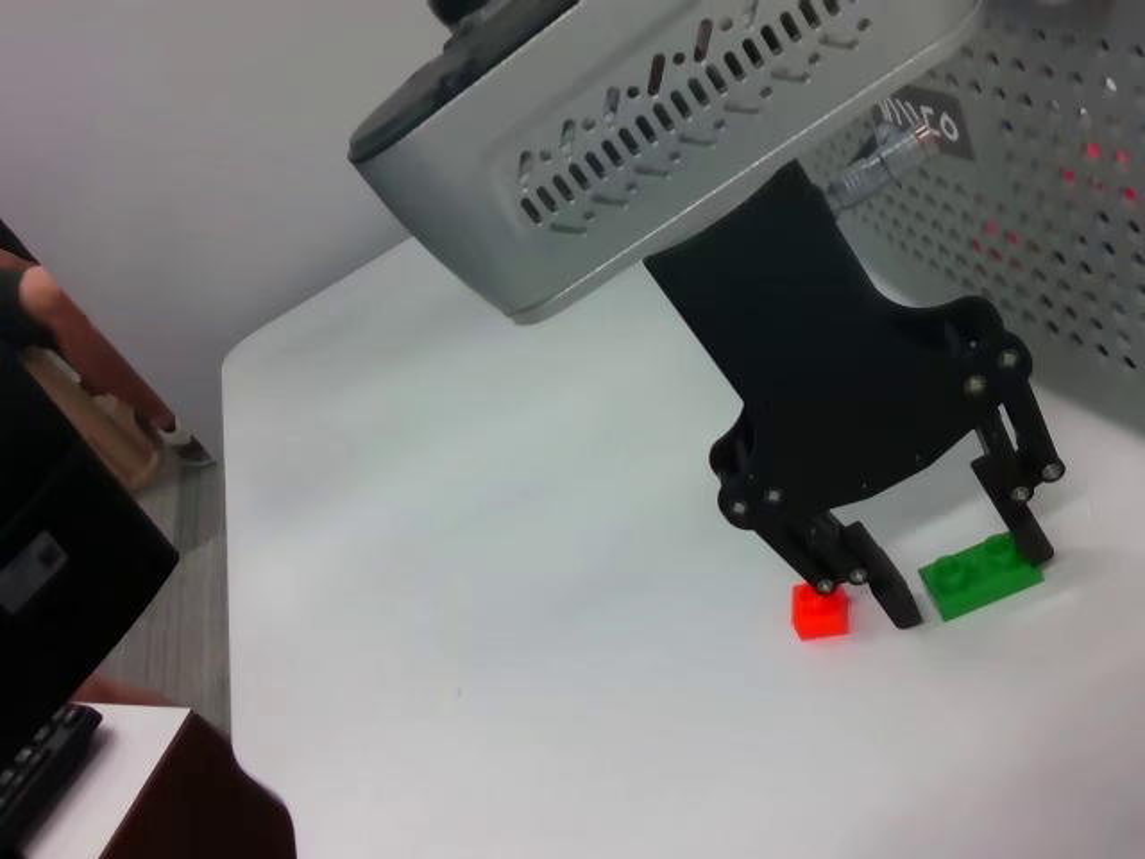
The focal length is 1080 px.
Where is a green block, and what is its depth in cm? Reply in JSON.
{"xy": [977, 573], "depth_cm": 32.3}
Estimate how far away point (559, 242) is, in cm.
21.7
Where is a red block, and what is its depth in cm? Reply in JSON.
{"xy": [823, 609], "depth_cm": 33.6}
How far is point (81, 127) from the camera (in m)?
0.685
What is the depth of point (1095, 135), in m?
0.268
